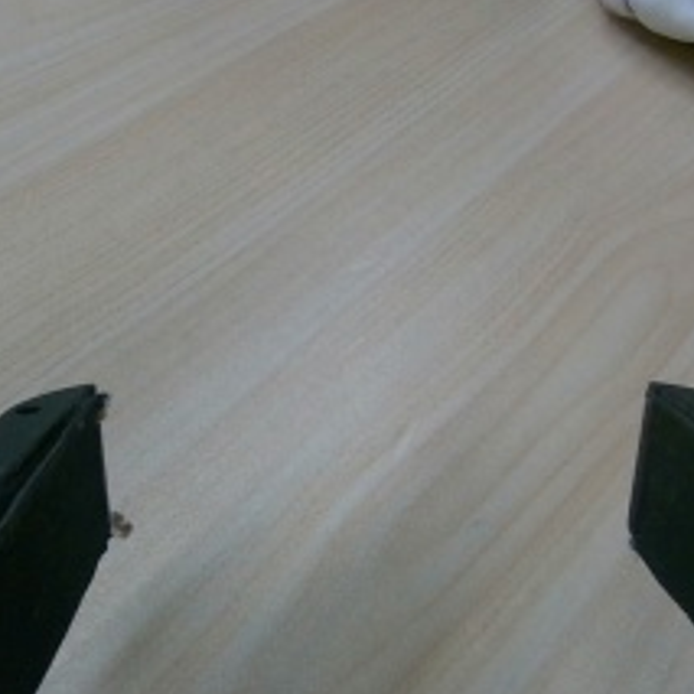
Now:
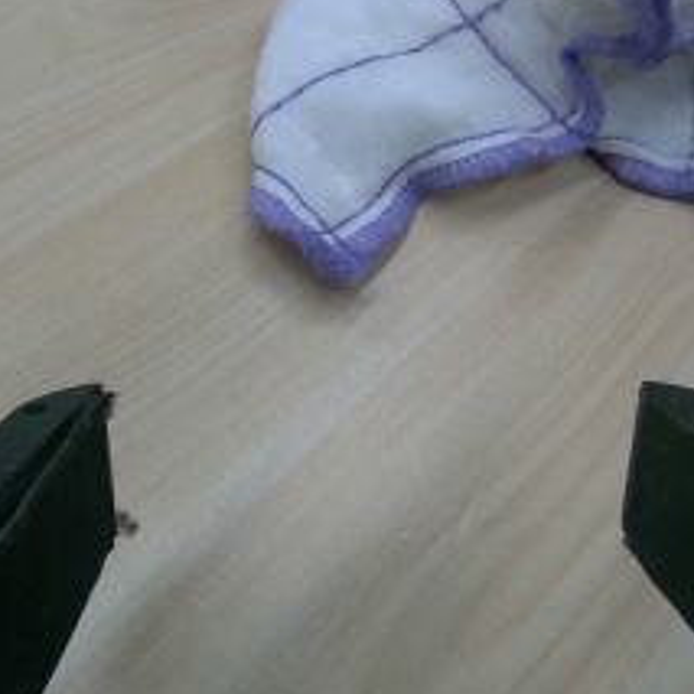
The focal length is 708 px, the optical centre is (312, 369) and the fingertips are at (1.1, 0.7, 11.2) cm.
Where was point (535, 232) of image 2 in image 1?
[481, 183]
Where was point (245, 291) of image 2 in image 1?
[200, 240]
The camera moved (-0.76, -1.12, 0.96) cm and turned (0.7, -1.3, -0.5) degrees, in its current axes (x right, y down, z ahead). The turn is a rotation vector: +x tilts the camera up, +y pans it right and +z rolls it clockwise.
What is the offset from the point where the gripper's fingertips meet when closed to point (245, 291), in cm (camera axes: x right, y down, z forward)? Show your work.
Same point in image 1: (200, 240)
Lens distortion: small
Corrected for the turn = (200, 240) rotated by (-0.7, 1.3, 0.5) degrees = (218, 248)
Parallax in y = 248 - 291 = -43 px
Pixels from centre = 248 - 369 = -121 px
Depth = (focal length · move down - pixels from centre · move ahead) / parallax = (708 · (-1.12) - (-121) · 0.96) / (-43) = (-792.96 - (-116.16)) / (-43) = -676.8 / (-43) = 15.7 cm
Right of the camera = (x - centre x) · depth / focal length = (245 - 312) · 15.7 / 708 = -1.5 cm
Down from the camera = (y - centre y) · depth / focal length = (291 - 369) · 15.7 / 708 = -1.7 cm
From the fingertips = (right, down, depth) - fingertips = (-1.5, -1.7, 15.7) - (1.1, 0.7, 11.2) = (-2.6, -2.4, 4.5) cm
Between the fingers? no
